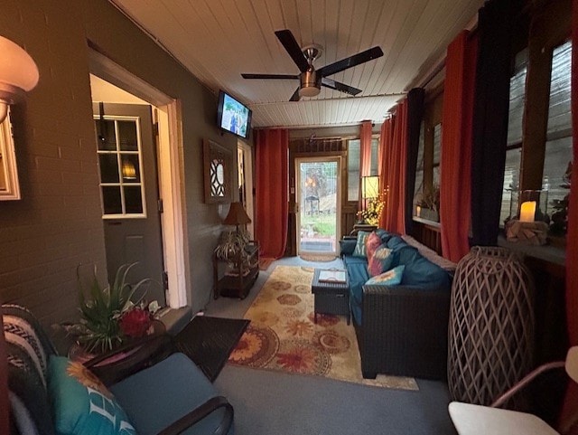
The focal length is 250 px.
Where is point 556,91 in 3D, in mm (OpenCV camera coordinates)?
(1532, -718, 1413)

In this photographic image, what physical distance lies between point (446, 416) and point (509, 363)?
524 millimetres

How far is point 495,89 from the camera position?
153cm

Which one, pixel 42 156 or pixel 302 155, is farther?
pixel 302 155

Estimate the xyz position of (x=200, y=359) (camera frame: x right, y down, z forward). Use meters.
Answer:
(-0.72, 1.14, 1.99)

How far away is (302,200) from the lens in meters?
5.15

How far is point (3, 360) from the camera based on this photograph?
469mm

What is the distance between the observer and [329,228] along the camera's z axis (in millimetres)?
5168

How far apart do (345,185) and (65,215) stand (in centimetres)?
425

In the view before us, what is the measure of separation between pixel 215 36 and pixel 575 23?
2.13m

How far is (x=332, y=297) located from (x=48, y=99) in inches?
97.8

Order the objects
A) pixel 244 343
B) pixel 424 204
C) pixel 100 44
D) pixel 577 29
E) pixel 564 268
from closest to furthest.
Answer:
pixel 577 29, pixel 564 268, pixel 100 44, pixel 244 343, pixel 424 204

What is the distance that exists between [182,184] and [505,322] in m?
2.67

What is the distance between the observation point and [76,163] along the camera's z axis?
1.46 meters

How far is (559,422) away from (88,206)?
8.80 feet

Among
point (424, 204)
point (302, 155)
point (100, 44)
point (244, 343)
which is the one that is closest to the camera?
point (100, 44)

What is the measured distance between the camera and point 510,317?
4.14 ft

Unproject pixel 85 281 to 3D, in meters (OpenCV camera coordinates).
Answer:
(-1.26, 0.40, 1.53)

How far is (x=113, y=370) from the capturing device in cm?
123

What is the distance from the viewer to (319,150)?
486 centimetres

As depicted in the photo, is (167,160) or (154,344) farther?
(167,160)

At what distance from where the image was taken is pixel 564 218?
136cm

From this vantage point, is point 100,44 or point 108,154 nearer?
point 100,44
